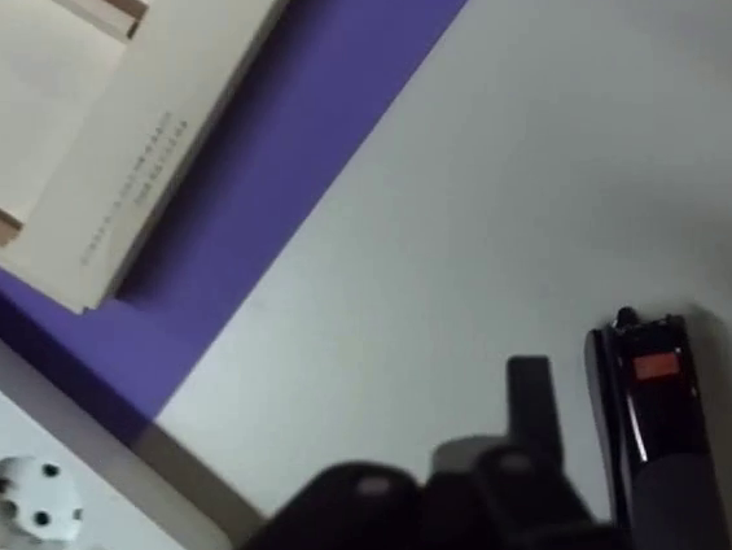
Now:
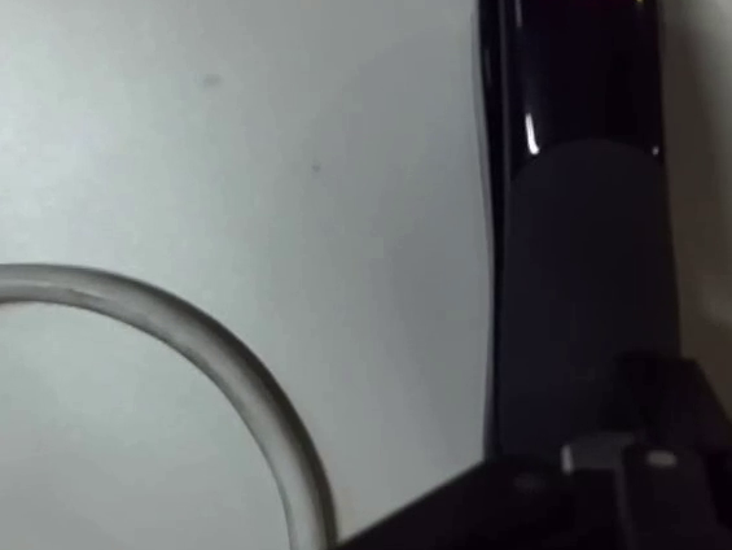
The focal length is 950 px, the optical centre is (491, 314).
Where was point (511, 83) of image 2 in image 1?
[624, 418]
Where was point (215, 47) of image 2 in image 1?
[438, 383]
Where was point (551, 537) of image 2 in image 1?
on the gripper
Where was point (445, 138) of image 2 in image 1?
[573, 417]
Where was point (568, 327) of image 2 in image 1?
out of view
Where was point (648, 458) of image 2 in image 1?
on the gripper
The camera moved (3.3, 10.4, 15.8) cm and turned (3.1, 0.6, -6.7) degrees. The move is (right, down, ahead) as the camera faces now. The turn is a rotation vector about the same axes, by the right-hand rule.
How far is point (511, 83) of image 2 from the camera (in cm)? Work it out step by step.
Match in image 1: (624, 418)
Lens distortion: small
Without the rotation = (624, 418) rotated by (-3.1, -0.6, 6.7) degrees = (599, 484)
Parallax in y = 484 - 83 = 401 px
Pixels from centre = 484 - 314 = 170 px
Depth = (focal length × move down - pixels from centre × move ahead) / parallax = (950 × 10.4 - 170 × 15.8) / 401 = (9880 - 2686) / 401 = 7194 / 401 = 17.9 cm
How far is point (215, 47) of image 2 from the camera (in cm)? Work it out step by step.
Match in image 1: (438, 383)
Lens distortion: small
Without the rotation = (438, 383) rotated by (-3.1, -0.6, 6.7) degrees = (417, 428)
Parallax in y = 428 - 47 = 381 px
Pixels from centre = 428 - 314 = 114 px
Depth = (focal length × move down - pixels from centre × move ahead) / parallax = (950 × 10.4 - 114 × 15.8) / 381 = (9880 - 1801.2) / 381 = 8078.8 / 381 = 21.2 cm
